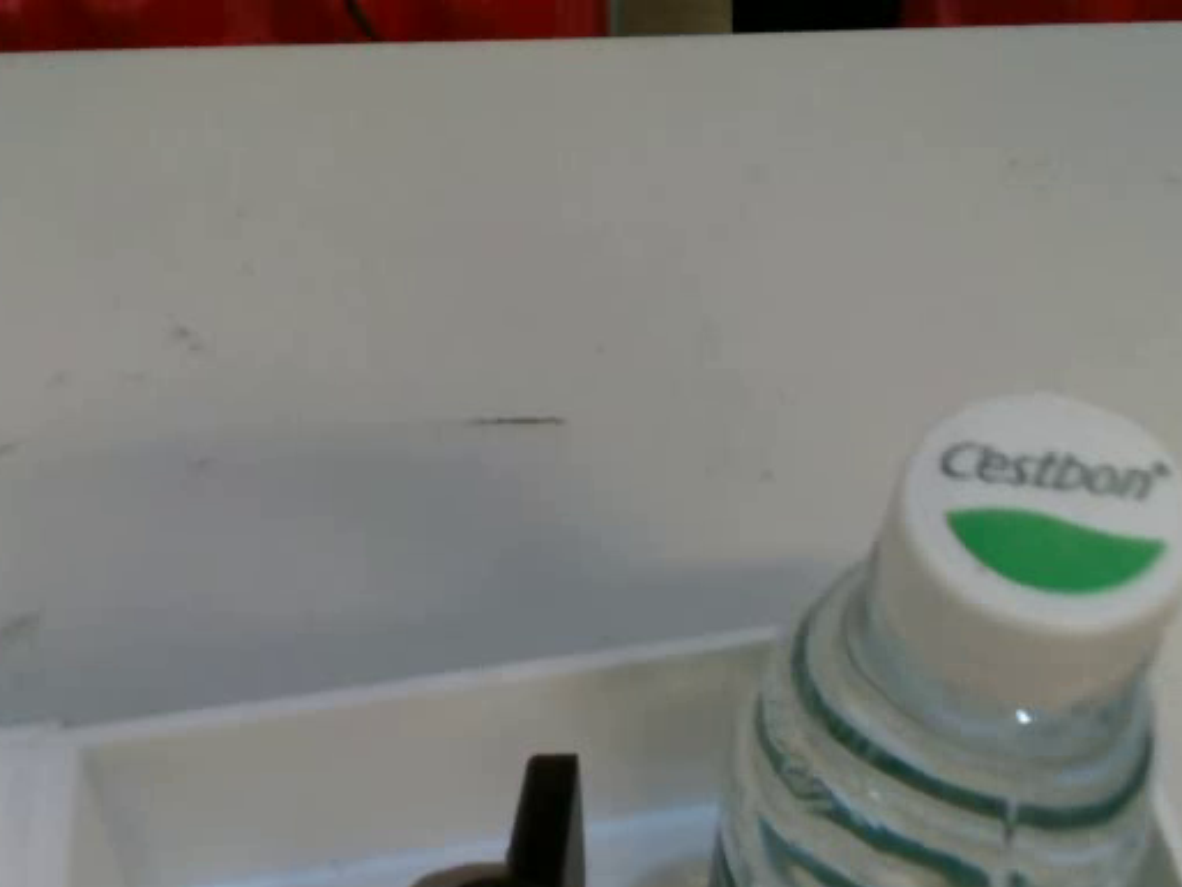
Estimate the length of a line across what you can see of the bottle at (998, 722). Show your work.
Physical span ≈ 5.1 cm
Edges: (760, 681), (1153, 750)
Apparent span = √((1153 - 760)² + (750 - 681)²) = 399 px
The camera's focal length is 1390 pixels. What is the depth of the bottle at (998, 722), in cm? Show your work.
Distance = focal length × physical span / apparent span = 1390 × 5.1 / 399 = 17.8 cm
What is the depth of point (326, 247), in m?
0.435
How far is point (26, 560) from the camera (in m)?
0.375
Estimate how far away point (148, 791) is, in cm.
27.1
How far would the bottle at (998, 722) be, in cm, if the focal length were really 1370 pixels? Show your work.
Distance = focal length × physical span / apparent span = 1370 × 5.1 / 399 = 17.5 cm
